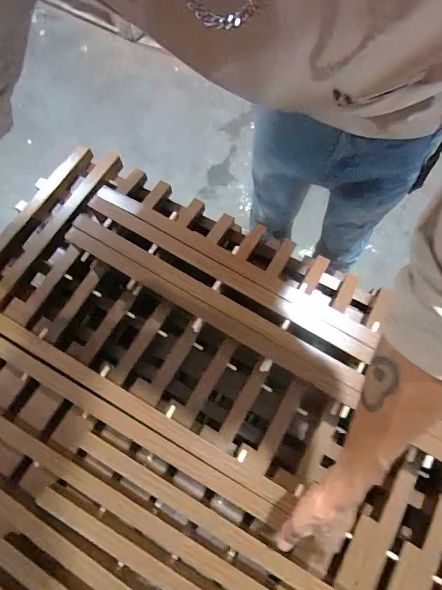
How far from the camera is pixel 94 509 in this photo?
0.496 m

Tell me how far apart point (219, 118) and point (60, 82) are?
0.801m

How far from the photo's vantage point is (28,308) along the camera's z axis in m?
0.608

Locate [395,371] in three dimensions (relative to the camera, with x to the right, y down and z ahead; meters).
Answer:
(0.155, 0.068, 0.293)

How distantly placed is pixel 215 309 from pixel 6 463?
0.414 m

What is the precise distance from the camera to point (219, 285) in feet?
1.776

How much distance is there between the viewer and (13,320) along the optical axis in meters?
0.583

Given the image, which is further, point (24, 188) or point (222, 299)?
point (24, 188)

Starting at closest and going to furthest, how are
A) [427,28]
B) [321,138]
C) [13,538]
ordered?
[427,28] < [13,538] < [321,138]

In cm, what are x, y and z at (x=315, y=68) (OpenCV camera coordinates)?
(6.6, -15.8, 23.0)

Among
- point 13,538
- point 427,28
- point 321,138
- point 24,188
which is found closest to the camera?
point 427,28

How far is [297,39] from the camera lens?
0.229m

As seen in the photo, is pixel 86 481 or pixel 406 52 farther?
pixel 86 481

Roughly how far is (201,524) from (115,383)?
9.82 inches

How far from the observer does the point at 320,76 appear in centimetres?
23.1

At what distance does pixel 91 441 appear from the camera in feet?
1.720

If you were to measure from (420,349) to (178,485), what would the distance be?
42.3 centimetres

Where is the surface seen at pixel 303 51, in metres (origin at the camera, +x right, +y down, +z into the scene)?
(0.058, -0.170, 0.231)

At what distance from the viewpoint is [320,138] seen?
582mm

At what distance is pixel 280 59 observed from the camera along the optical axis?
9.72 inches

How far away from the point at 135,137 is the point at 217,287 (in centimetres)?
133.5

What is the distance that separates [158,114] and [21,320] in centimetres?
133.9

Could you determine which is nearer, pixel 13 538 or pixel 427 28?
pixel 427 28
